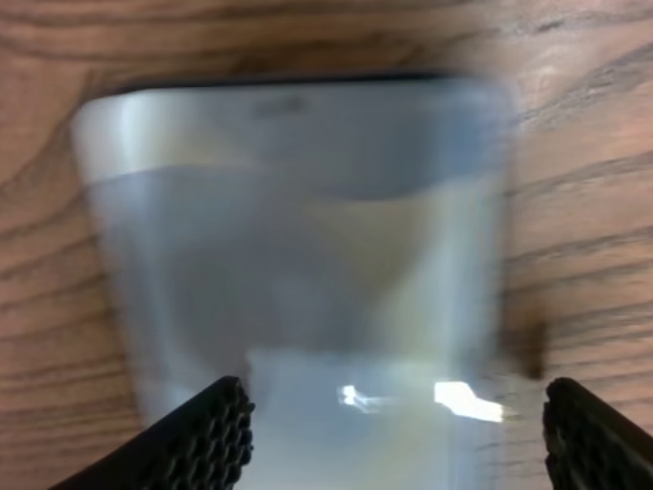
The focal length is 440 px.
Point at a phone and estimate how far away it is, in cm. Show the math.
Location: (297, 195)
Edges: (113, 281), (498, 281)
Size in the image = 498 - 113 = 385 px
Real size: about 8.9 cm
Depth = focal length * real size / size in the image = 440 * 8.9 / 385 = 10.2 cm
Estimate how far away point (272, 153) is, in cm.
9.2
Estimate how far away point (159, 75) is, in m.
0.088
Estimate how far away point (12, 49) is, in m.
0.088
